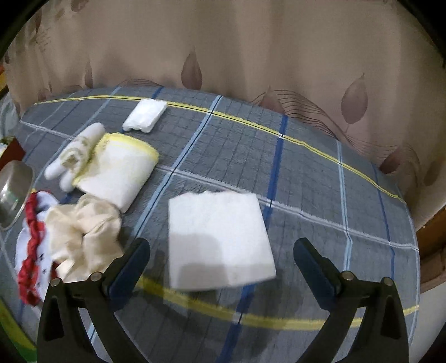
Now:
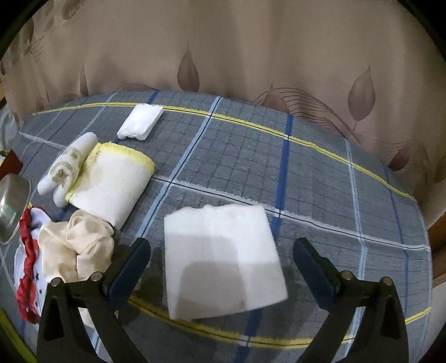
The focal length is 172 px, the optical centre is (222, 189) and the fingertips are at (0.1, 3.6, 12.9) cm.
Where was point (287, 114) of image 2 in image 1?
[282, 114]
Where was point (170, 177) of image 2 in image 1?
[173, 167]
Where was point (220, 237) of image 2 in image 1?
[217, 220]
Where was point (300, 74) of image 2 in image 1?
[298, 76]
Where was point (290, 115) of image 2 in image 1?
[285, 116]
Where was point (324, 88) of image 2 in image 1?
[319, 92]
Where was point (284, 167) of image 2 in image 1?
[277, 163]
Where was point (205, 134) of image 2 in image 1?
[205, 130]
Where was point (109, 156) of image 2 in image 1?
[117, 145]
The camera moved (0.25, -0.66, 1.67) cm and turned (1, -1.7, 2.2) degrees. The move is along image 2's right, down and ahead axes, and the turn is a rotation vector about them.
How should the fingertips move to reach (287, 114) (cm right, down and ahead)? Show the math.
In image 1: (282, 114)
Lens distortion: too large to triangulate
Depth ≈ 22.0 cm
Right of the camera ≈ 9.5 cm
Down from the camera ≈ -10.9 cm
Offset = (right, down, depth) - fingertips = (9.5, -10.9, 22.0) - (0.1, 3.6, 12.9) = (9.4, -14.5, 9.1) cm
Between the fingers? no
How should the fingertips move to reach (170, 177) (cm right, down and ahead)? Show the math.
In image 1: (173, 167)
Lens distortion: small
With the camera's turn undone = (173, 167) rotated by (-1, 1.7, -2.2) degrees = (178, 172)
Parallax in x = 178 - 170 = 8 px, too small to triangulate
Depth ≈ 16.1 cm
Right of the camera = (x - centre x) * depth / focal length = (170 - 222) * 16.1 / 172 = -4.9 cm
Down from the camera = (y - centre y) * depth / focal length = (177 - 189) * 16.1 / 172 = -1.1 cm
Offset = (right, down, depth) - fingertips = (-4.9, -1.1, 16.1) - (0.1, 3.6, 12.9) = (-5.0, -4.7, 3.2) cm
Between the fingers? no
